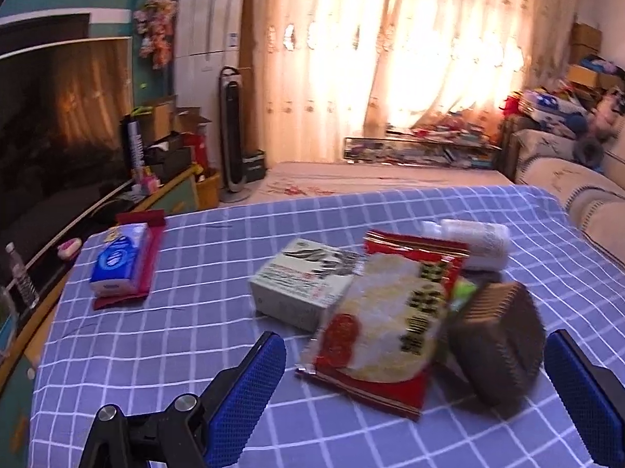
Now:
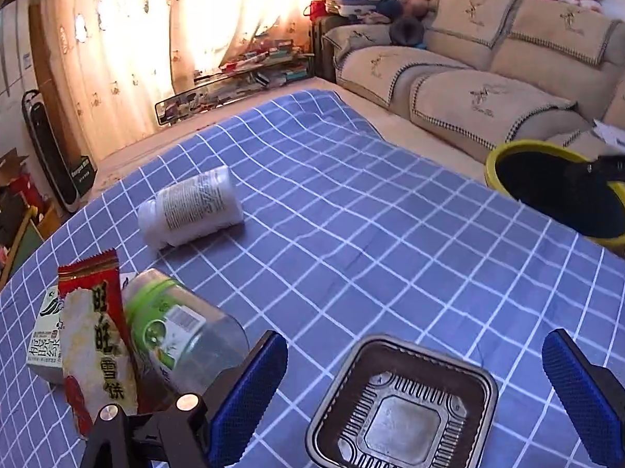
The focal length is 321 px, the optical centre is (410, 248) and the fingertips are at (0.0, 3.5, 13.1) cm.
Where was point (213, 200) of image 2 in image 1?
[496, 246]
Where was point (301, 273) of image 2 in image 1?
[550, 322]
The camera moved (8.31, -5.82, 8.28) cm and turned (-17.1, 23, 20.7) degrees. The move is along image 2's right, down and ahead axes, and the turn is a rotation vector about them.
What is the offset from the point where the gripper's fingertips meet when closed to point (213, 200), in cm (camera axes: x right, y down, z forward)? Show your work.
Same point in image 1: (496, 246)
Lens distortion: too large to triangulate
Estimated depth ≈ 19.6 cm
Right of the camera ≈ -14.1 cm
Down from the camera ≈ -3.5 cm
Offset = (right, down, depth) − fingertips = (-14.1, -3.5, 19.6) − (0.0, 3.5, 13.1) = (-14.1, -7.0, 6.5) cm
Would closing now pinch that exact spot? no
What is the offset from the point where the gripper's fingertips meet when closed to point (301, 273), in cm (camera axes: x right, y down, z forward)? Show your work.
Same point in image 1: (550, 322)
Lens distortion: too large to triangulate
Estimated depth ≈ 20.1 cm
Right of the camera ≈ -7.2 cm
Down from the camera ≈ 1.6 cm
Offset = (right, down, depth) − fingertips = (-7.2, 1.6, 20.1) − (0.0, 3.5, 13.1) = (-7.2, -1.9, 7.0) cm
Would closing now pinch that exact spot? no
